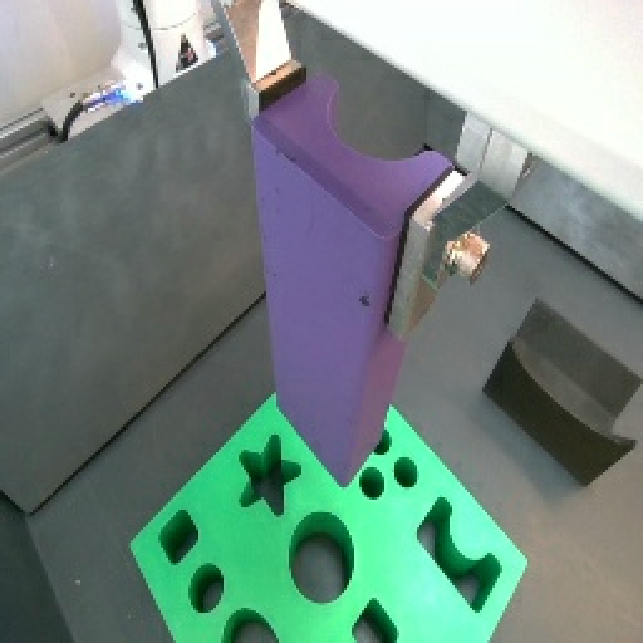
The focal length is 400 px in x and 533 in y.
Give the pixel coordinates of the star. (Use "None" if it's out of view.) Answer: column 262, row 473
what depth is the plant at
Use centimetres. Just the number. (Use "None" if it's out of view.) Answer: None
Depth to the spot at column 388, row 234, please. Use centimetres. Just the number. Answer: 10.8
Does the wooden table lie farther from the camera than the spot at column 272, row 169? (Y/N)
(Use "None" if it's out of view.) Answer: None
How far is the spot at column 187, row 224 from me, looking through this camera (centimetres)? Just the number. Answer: 42.0
